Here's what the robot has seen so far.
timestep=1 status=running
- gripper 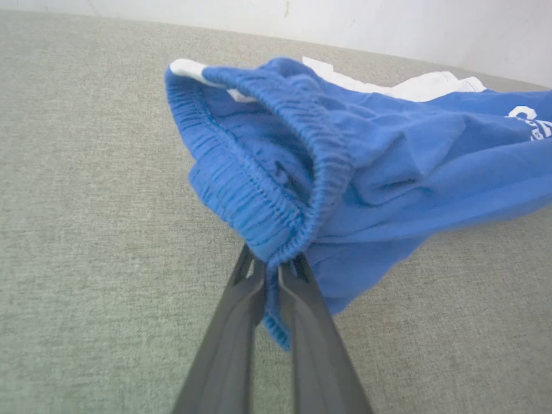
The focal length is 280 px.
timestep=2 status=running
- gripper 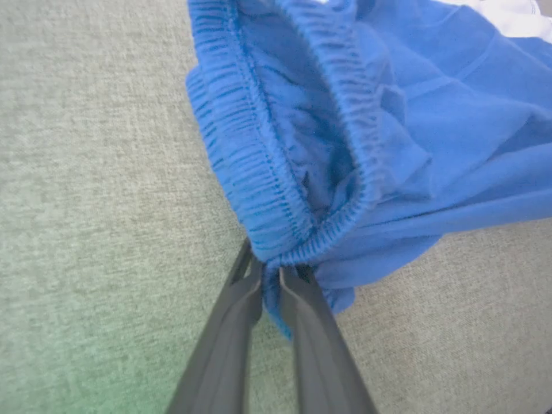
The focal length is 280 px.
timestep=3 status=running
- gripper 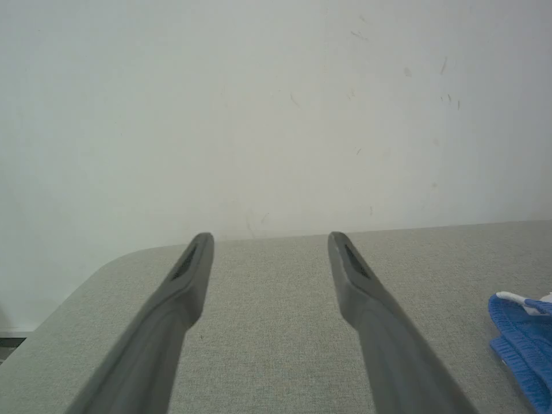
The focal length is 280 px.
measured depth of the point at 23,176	60.2cm.
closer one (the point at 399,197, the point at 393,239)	The point at 393,239.
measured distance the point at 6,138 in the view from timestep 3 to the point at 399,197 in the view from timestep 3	82.0cm.
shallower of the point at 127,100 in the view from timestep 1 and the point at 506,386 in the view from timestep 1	The point at 506,386 in the view from timestep 1.
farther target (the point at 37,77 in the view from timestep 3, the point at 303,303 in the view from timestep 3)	The point at 37,77 in the view from timestep 3.
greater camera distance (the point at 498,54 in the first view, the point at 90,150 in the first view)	The point at 498,54 in the first view.
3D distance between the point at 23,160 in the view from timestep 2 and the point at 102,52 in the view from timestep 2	5.2cm.
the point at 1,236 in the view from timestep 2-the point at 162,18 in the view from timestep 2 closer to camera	The point at 1,236 in the view from timestep 2.
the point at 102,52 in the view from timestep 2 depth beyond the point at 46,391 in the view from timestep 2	3.1cm.
